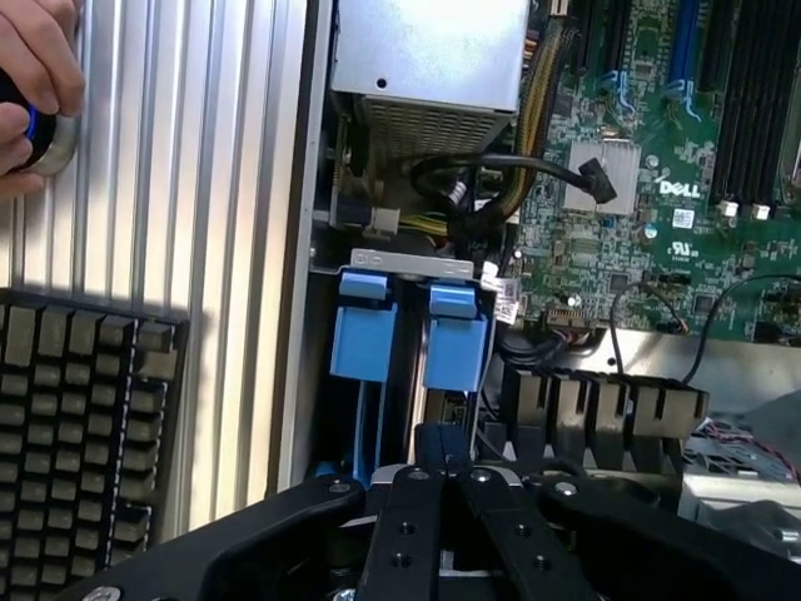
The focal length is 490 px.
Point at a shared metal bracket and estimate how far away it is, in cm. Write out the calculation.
Location: (411, 261)
Edges: (351, 258), (473, 272)
Apparent size = √((473 − 351)² + (272 − 258)²) = 123 px
Physical size ≈ 4.4 cm
Depth = focal length × physical size / apparent size = 490 × 4.4 / 123 = 17.5 cm
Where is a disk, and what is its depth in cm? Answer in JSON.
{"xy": [453, 339], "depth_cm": 18.0}
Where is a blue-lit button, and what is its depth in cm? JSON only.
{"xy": [50, 153], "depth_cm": 30.8}
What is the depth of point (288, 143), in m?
0.327
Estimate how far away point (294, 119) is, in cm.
32.9
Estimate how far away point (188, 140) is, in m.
0.327
